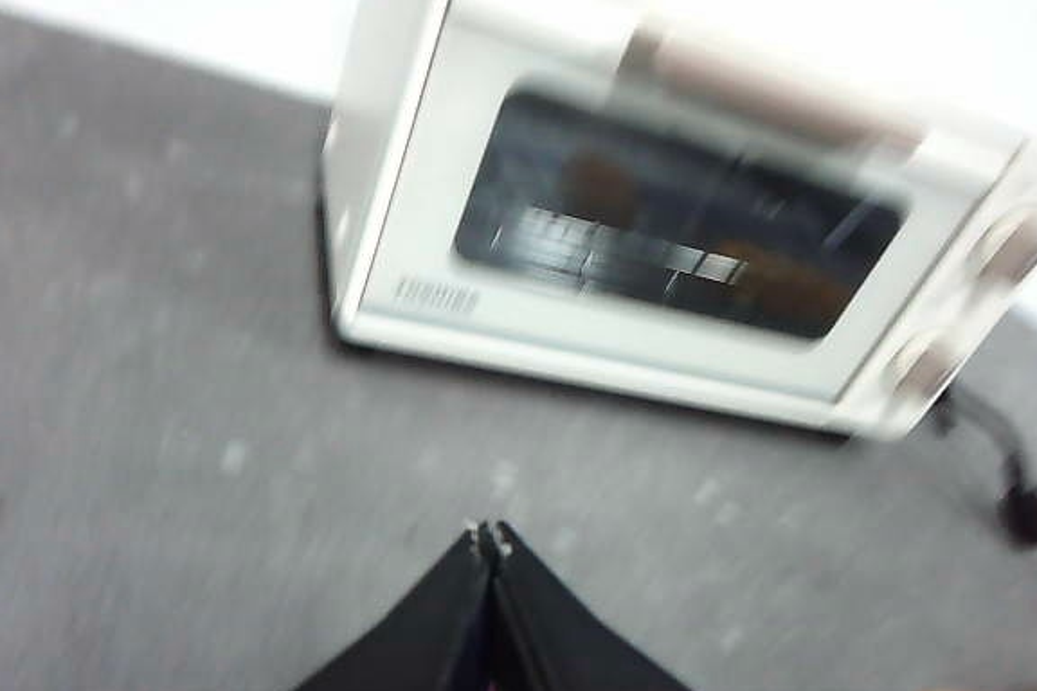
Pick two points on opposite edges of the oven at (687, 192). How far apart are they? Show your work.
Actual size ≈ 19.8 cm
Edge pixels: (650, 398), (721, 10)
Apparent size = √((721 − 650)² + (398 − 10)²) = 394 px
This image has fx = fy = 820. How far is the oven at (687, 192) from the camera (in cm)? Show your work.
Depth = focal length × actual size / apparent size = 820 × 19.8 / 394 = 41.2 cm
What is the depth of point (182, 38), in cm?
67.5
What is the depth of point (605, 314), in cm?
41.3
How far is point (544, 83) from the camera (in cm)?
33.3
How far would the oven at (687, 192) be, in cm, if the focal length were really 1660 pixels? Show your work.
Depth = focal length × actual size / apparent size = 1660 × 19.8 / 394 = 83.4 cm
